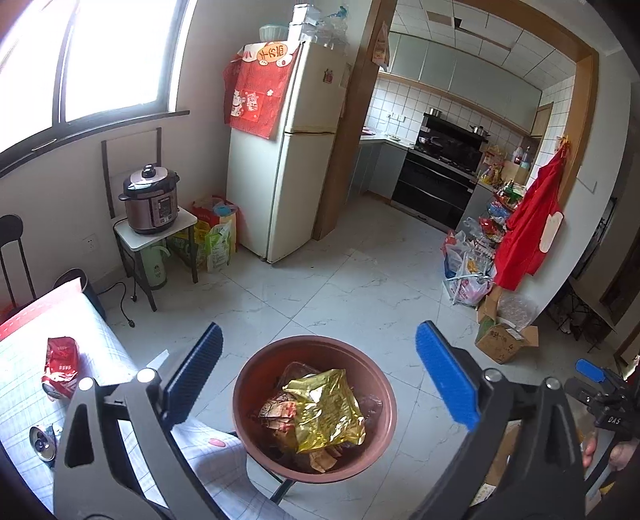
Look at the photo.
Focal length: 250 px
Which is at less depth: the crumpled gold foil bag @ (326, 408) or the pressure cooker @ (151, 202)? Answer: crumpled gold foil bag
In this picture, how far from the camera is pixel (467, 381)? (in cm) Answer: 6.7
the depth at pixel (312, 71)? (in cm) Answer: 96.1
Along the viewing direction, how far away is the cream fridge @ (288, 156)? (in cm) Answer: 119.7
